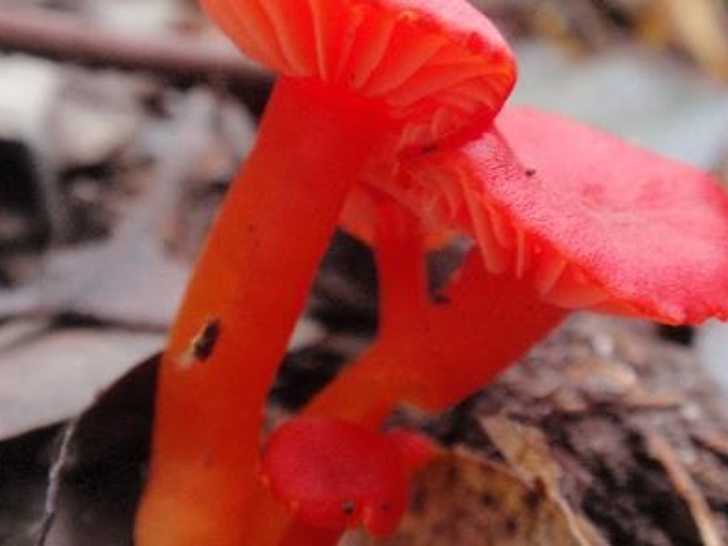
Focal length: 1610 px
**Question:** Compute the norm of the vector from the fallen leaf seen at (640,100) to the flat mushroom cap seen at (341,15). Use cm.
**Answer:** Approximately 8.8 centimeters.

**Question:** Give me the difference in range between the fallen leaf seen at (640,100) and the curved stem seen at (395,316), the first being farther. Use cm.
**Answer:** Approximately 6.4 centimeters.

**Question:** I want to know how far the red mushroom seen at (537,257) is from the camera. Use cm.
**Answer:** It's roughly 9.7 centimeters from the lens.

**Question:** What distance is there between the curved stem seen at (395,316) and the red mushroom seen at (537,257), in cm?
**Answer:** About 1.5 centimeters.

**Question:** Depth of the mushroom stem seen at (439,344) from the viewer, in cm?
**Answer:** It's about 10.6 centimeters away.

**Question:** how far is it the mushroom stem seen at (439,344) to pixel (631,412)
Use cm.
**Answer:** I get 1.5 centimeters.

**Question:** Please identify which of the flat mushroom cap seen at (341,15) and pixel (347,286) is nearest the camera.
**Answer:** The flat mushroom cap seen at (341,15).

